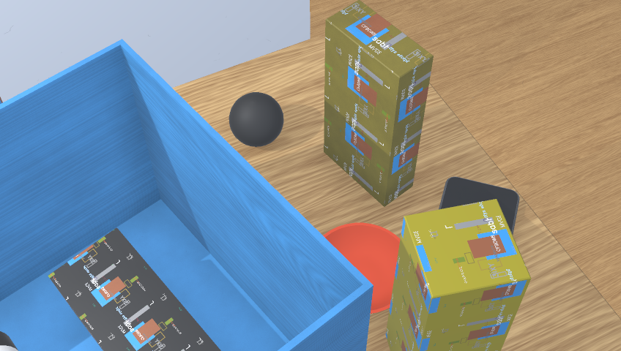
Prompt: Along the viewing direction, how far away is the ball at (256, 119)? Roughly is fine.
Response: about 84 centimetres

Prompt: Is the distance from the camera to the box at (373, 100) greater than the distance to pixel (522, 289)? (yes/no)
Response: yes

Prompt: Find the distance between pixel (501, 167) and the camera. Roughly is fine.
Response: about 187 centimetres

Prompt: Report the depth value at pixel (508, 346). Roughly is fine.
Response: about 74 centimetres

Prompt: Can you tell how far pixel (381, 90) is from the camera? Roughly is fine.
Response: about 71 centimetres

